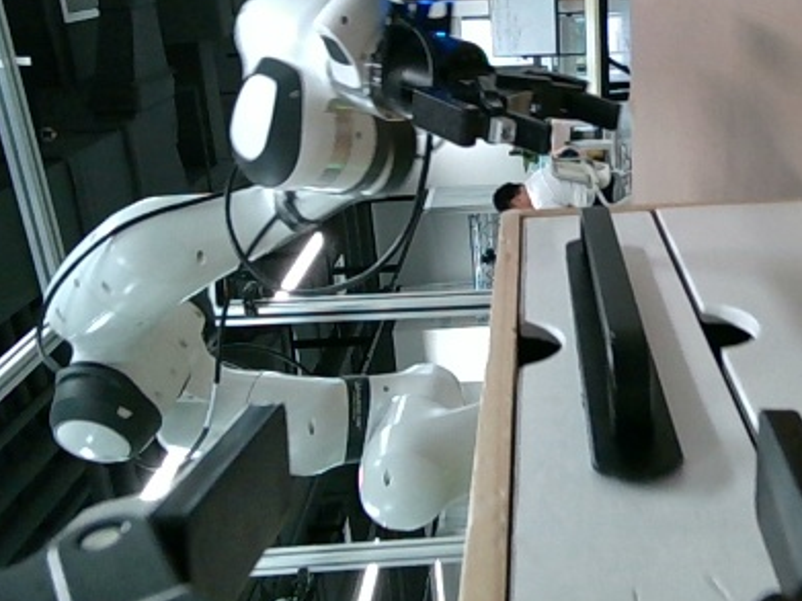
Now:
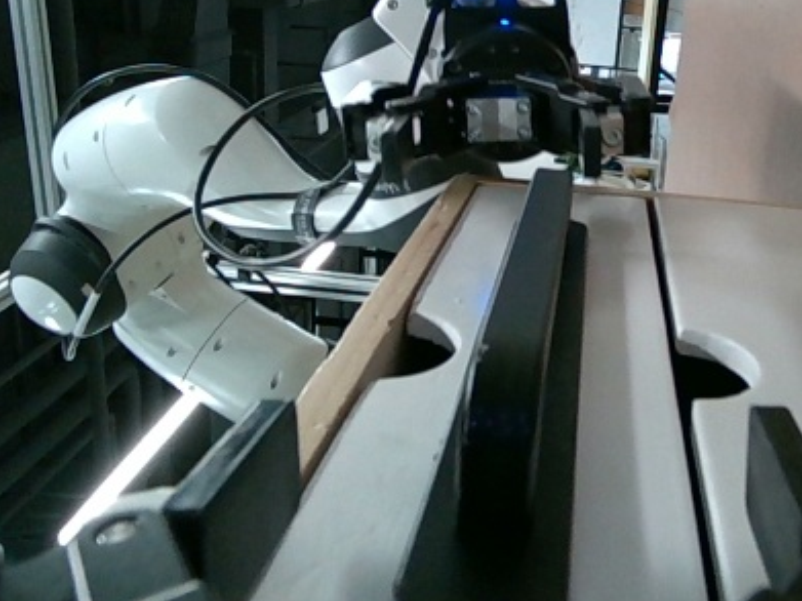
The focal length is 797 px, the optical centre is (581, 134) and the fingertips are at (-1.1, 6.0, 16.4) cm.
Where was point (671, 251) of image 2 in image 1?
[679, 249]
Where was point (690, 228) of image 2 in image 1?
[688, 230]
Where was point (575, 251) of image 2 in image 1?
[618, 261]
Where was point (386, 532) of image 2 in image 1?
[572, 444]
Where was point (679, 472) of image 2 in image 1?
[723, 391]
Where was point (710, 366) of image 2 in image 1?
[726, 327]
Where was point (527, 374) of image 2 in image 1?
[641, 346]
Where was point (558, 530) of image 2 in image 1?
[668, 427]
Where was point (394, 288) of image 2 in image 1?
[505, 306]
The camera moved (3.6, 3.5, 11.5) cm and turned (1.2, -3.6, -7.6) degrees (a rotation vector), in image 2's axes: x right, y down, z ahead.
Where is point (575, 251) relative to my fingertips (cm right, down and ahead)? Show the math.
Same point in image 1: (618, 261)
Lens distortion: small
Corrected for the turn = (618, 261) rotated by (-1.2, 3.6, 7.6) degrees = (650, 286)
Parallax in x = 650 - 575 = 75 px
Pixels from centre = 650 - 581 = 69 px
Depth = (focal length * move right - pixels from centre * move ahead) / parallax = (797 * 3.6 - 69 * 11.5) / 75 = (2869.2 - 793.5) / 75 = 2075.7 / 75 = 27.7 cm
Right of the camera = (x - centre x) * depth / focal length = (575 - 581) * 27.7 / 797 = -0.2 cm
Down from the camera = (y - centre y) * depth / focal length = (251 - 134) * 27.7 / 797 = 4.1 cm
From the fingertips = (right, down, depth) - fingertips = (-0.2, 4.1, 27.7) - (-1.1, 6.0, 16.4) = (0.9, -1.9, 11.3) cm
Would the fingertips close on that exact spot? no
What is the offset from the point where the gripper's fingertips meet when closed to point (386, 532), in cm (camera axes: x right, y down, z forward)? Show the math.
Same point in image 1: (572, 444)
Lens distortion: small
Corrected for the turn = (572, 444) rotated by (-1.2, 3.6, 7.6) degrees = (580, 463)
Parallax in x = 580 - 386 = 194 px
Pixels from centre = 580 - 581 = -1 px
Depth = (focal length * move right - pixels from centre * move ahead) / parallax = (797 * 3.6 - (-1) * 11.5) / 194 = (2869.2 - (-11.5)) / 194 = 2880.7 / 194 = 14.8 cm
Right of the camera = (x - centre x) * depth / focal length = (386 - 581) * 14.8 / 797 = -3.6 cm
Down from the camera = (y - centre y) * depth / focal length = (532 - 134) * 14.8 / 797 = 7.4 cm
From the fingertips = (right, down, depth) - fingertips = (-3.6, 7.4, 14.8) - (-1.1, 6.0, 16.4) = (-2.5, 1.4, -1.6) cm
Would the fingertips close on that exact spot? maybe
